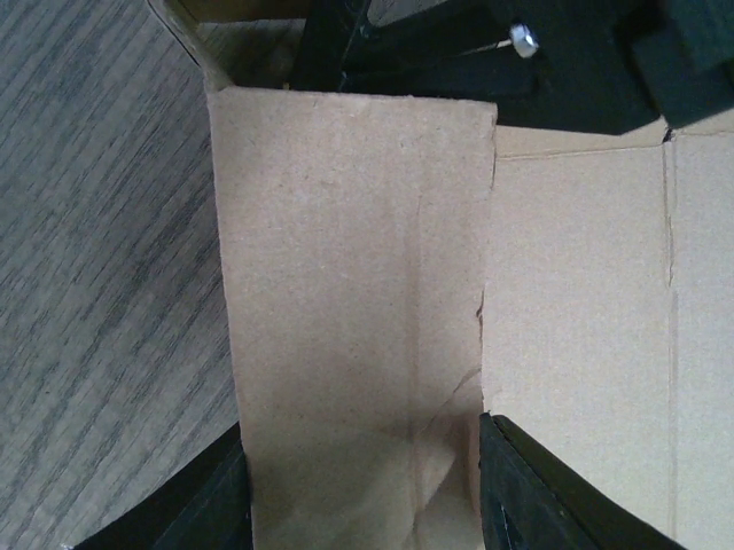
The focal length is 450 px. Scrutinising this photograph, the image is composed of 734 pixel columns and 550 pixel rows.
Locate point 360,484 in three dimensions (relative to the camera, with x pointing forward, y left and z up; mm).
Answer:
(83, 2, -38)

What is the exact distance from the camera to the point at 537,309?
0.564 feet

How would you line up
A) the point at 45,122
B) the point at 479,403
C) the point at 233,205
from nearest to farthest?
the point at 233,205 < the point at 479,403 < the point at 45,122

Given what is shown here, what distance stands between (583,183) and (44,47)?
19.2cm

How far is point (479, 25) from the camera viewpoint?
10.9cm

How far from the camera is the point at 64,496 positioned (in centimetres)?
16.2

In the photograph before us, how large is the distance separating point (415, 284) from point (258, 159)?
0.034m

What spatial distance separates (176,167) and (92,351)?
71mm

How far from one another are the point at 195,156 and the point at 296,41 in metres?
0.053

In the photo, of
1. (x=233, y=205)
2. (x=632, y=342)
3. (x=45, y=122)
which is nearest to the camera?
(x=233, y=205)

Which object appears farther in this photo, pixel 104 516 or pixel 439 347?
pixel 104 516

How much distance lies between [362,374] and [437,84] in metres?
0.062

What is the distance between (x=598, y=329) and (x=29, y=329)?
21.0cm

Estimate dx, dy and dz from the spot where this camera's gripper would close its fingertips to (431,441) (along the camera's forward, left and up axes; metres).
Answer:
(-0.008, -0.011, 0.003)

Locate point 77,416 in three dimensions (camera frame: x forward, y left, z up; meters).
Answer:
(0.160, 0.106, -0.050)

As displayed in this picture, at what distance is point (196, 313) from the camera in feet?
0.525

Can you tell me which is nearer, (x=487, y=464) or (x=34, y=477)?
(x=487, y=464)

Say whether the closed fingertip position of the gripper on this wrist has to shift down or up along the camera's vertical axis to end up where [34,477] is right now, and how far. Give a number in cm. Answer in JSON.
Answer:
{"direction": "down", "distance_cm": 3.7}

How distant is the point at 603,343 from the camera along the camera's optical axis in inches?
6.94

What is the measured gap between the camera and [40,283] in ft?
0.504

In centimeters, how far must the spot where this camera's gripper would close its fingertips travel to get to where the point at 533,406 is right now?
10.5

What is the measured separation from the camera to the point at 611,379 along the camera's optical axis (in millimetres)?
178

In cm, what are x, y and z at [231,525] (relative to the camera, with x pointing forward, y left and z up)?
(7.0, 2.2, -3.9)

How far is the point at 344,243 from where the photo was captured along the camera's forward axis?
0.074 metres

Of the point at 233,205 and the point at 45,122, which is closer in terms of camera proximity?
the point at 233,205

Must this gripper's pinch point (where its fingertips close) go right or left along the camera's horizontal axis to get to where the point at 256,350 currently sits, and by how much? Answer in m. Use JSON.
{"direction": "left", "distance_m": 0.020}

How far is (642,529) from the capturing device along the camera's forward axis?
52mm
